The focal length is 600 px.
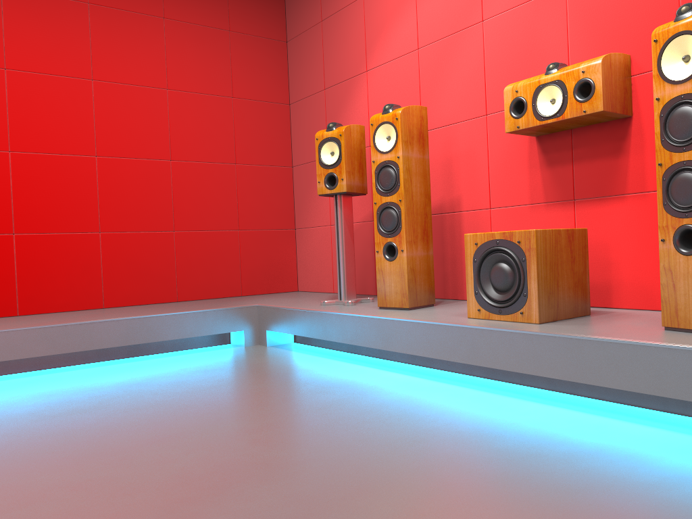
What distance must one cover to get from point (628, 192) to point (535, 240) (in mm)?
643

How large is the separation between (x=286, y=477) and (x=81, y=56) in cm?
341

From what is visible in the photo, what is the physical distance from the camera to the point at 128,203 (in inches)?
159

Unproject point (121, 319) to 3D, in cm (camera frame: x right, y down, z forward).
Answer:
(-121, 33, 323)

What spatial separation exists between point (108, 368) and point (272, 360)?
856 millimetres

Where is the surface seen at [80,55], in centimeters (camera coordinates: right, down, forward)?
(-172, -132, 388)

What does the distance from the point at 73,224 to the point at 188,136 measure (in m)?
1.01

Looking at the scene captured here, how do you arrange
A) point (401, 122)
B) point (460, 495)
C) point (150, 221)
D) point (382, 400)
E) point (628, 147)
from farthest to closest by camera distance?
1. point (150, 221)
2. point (401, 122)
3. point (628, 147)
4. point (382, 400)
5. point (460, 495)

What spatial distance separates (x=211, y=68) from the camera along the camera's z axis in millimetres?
4414

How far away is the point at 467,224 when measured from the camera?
3.34 m

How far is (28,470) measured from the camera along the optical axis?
163cm

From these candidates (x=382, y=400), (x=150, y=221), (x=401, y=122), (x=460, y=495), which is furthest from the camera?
(x=150, y=221)

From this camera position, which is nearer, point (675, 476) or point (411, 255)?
point (675, 476)

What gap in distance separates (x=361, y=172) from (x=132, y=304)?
182 centimetres

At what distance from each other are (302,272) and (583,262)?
8.75 feet

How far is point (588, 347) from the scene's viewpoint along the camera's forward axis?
1910mm

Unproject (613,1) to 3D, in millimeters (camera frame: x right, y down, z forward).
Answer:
(1164, -1123, 2610)

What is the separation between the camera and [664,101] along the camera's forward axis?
195cm

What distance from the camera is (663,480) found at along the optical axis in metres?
1.38

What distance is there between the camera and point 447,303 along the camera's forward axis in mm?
3245

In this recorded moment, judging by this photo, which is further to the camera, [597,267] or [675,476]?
[597,267]

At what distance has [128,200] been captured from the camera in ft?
13.3

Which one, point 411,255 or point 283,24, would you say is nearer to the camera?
point 411,255
